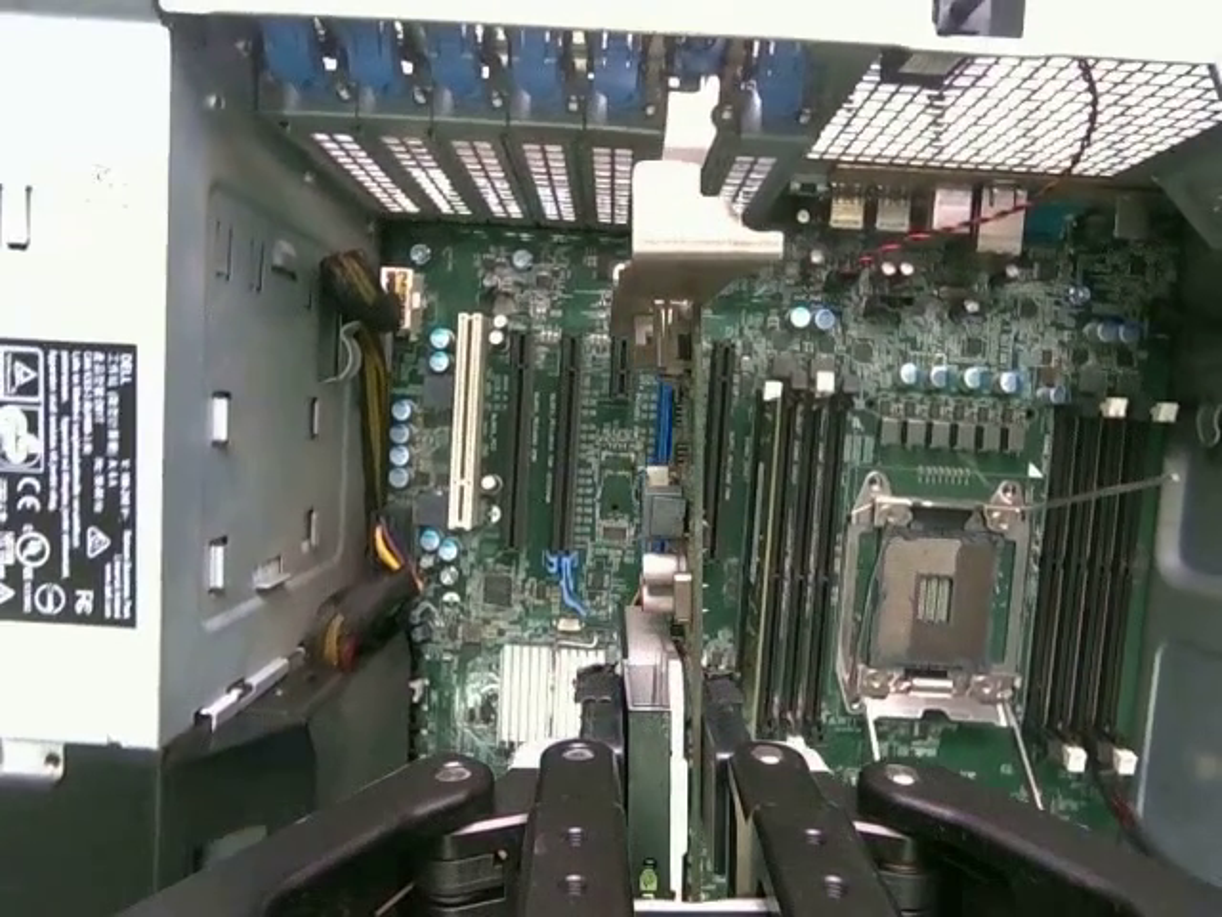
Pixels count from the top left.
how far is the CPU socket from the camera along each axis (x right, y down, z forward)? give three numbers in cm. (13.5, 4.2, 31.0)
